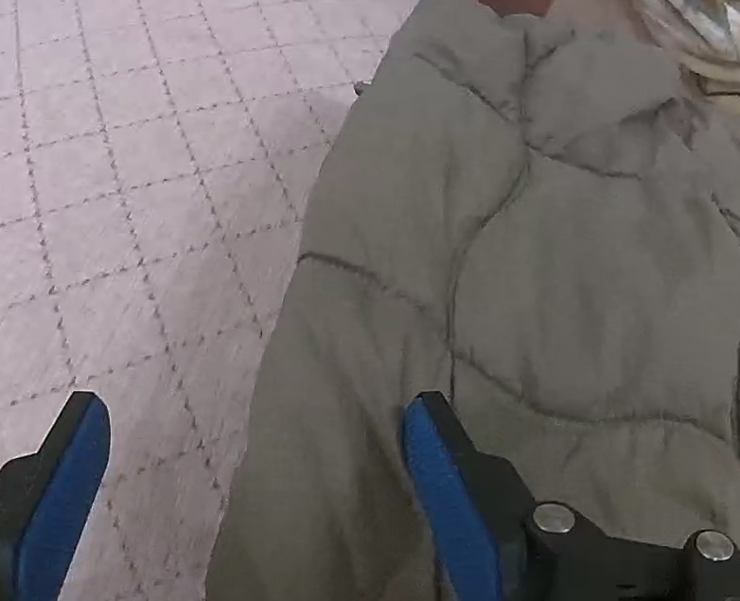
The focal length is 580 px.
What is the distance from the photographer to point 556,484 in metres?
0.13

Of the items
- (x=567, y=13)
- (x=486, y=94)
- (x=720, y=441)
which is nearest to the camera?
(x=720, y=441)

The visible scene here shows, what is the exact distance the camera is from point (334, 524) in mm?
109

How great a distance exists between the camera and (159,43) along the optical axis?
26.0cm

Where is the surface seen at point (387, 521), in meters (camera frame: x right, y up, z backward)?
(0.005, -0.045, -0.114)

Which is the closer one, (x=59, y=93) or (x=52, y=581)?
(x=52, y=581)

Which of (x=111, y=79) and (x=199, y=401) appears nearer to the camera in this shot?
(x=199, y=401)

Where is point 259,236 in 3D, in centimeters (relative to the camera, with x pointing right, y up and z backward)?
(-4.4, 2.6, -22.8)

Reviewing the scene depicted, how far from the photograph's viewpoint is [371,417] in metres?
0.12

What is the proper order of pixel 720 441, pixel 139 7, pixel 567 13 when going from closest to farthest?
pixel 720 441, pixel 139 7, pixel 567 13

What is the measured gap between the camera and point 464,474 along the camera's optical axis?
0.295 feet

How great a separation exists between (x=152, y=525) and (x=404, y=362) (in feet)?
0.31

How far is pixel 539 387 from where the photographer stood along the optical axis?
143mm

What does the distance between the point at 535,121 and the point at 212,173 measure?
13.2cm

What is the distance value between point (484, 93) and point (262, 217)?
101 millimetres

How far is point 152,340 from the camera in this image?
0.19 meters

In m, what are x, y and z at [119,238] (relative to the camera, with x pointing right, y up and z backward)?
(-0.093, 0.022, -0.203)

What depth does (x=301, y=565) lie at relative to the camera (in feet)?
0.34

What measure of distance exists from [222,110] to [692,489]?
0.786 feet

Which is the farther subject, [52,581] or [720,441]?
[720,441]

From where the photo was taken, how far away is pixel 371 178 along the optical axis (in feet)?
0.53

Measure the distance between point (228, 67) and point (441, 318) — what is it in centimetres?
19.3
